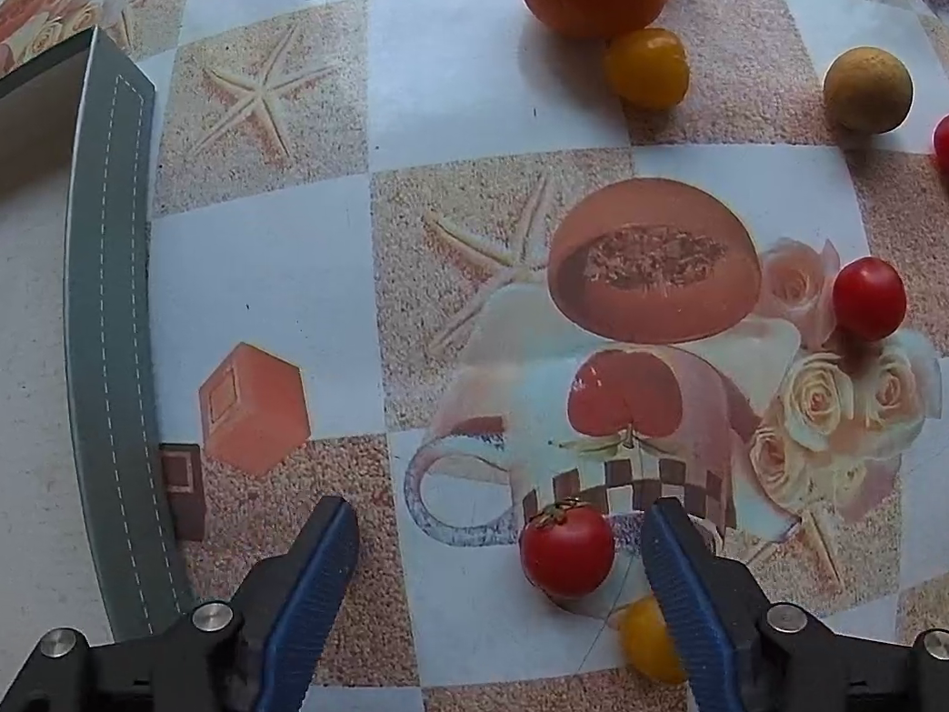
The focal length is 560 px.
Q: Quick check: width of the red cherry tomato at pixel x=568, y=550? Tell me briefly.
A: Somewhere near 2.0 cm.
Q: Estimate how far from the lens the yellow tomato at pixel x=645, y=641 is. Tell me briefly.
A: 10.6 cm.
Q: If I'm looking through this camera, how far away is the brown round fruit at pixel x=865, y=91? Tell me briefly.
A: That's 11.1 cm.
